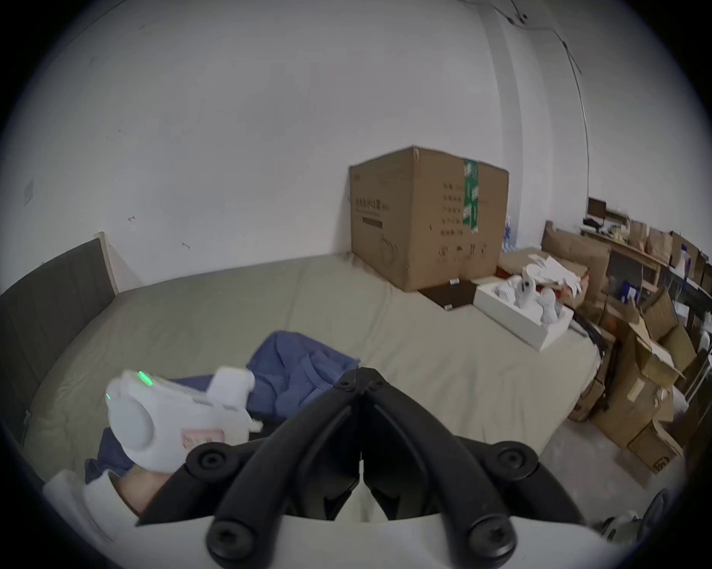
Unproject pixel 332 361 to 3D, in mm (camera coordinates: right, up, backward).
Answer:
(-45, -147, -393)

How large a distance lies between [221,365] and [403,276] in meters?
0.615

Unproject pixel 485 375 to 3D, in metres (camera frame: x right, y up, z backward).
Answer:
(0.266, -0.188, -0.369)

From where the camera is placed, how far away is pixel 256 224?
1.016m

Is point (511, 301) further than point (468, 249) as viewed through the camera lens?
No

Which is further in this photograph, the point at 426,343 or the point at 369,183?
the point at 369,183

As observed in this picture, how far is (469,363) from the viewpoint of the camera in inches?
16.05

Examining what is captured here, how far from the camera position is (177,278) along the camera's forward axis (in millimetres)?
907

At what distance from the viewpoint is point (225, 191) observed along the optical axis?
89.0 cm

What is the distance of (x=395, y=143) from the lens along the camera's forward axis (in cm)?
109.5

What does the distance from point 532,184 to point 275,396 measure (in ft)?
7.667

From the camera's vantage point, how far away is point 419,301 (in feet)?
2.211

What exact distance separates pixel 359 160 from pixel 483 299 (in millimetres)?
955

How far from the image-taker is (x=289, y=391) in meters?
0.333

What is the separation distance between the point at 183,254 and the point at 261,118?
0.807m

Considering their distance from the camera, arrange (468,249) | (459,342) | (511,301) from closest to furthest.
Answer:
(459,342)
(511,301)
(468,249)

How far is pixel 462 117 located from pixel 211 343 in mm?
1912

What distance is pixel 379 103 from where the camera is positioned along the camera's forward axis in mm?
958

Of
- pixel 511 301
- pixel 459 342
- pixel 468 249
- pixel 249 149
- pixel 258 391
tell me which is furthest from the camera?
pixel 249 149

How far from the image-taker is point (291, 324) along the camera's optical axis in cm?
55.7

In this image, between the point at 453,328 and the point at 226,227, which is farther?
the point at 226,227

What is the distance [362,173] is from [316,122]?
0.397 meters

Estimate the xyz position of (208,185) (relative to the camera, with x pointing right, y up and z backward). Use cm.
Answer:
(-73.4, 49.2, -84.4)
